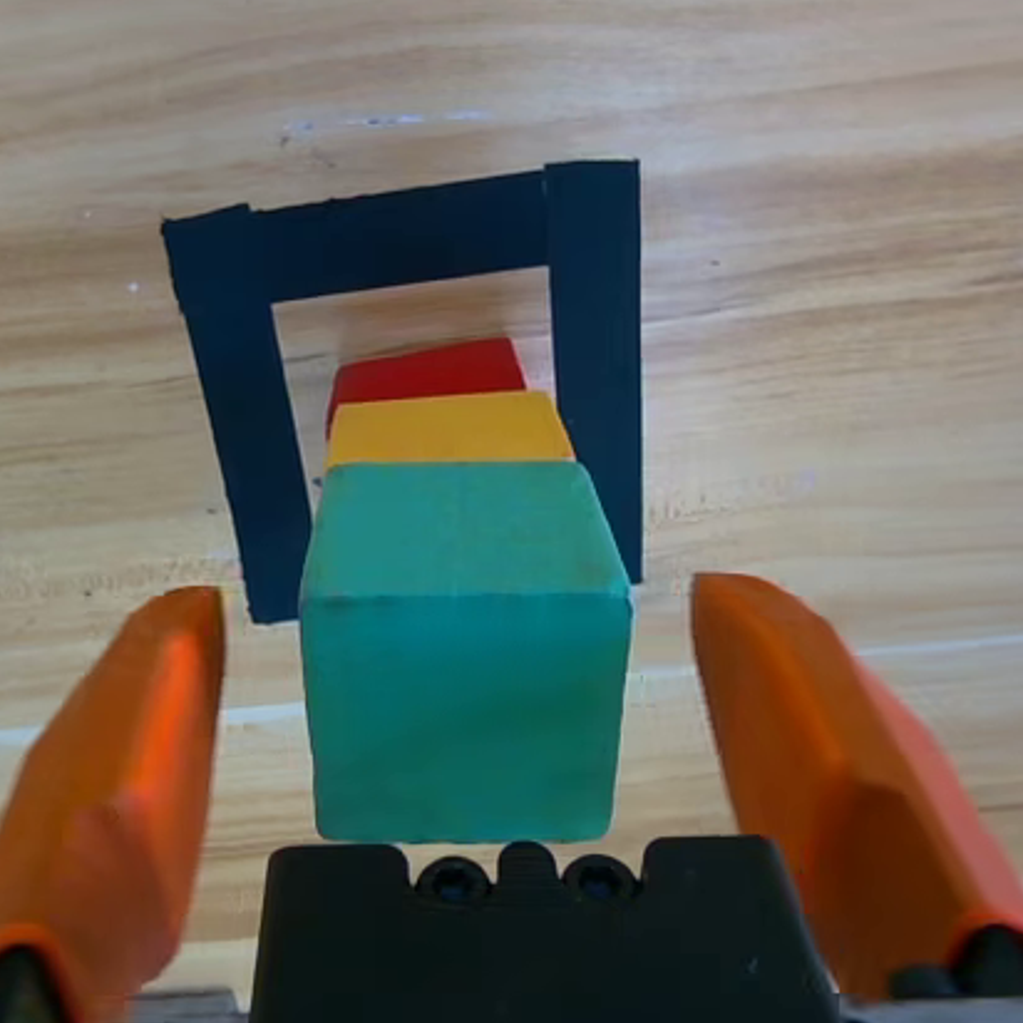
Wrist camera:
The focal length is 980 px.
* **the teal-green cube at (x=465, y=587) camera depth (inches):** 5
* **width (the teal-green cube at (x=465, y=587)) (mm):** 39
